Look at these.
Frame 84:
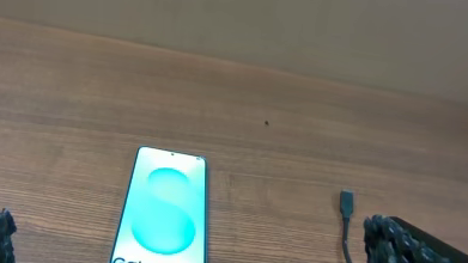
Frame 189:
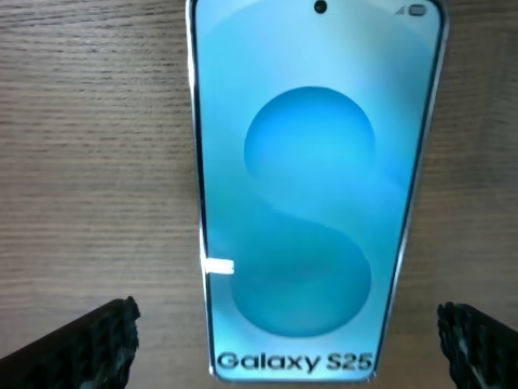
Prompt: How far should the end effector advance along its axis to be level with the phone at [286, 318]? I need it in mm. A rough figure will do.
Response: 28 mm

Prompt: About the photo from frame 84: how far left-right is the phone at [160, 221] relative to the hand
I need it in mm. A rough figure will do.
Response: Left 28 mm

